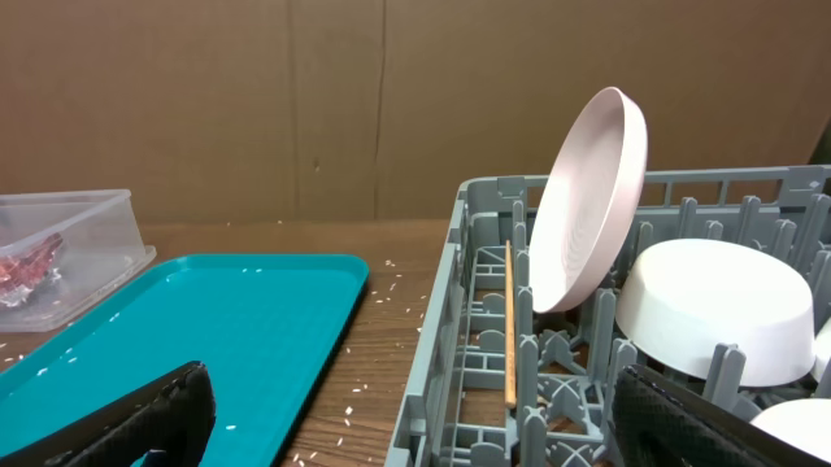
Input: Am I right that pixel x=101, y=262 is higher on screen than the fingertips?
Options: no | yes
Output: yes
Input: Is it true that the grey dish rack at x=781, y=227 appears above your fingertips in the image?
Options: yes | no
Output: yes
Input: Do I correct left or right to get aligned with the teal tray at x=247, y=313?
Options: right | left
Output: left
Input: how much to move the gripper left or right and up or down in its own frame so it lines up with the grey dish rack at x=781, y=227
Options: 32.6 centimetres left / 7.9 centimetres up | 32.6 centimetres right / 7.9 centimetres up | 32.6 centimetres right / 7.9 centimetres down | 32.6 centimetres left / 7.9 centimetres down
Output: 32.6 centimetres right / 7.9 centimetres down
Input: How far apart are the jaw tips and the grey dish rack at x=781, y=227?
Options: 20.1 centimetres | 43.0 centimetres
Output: 43.0 centimetres
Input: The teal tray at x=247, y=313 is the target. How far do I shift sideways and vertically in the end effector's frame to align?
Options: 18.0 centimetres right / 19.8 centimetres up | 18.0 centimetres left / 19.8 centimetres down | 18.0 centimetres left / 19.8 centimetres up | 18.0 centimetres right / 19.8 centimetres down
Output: 18.0 centimetres left / 19.8 centimetres down
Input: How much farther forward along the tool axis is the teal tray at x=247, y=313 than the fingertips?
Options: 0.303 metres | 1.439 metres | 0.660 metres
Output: 0.303 metres
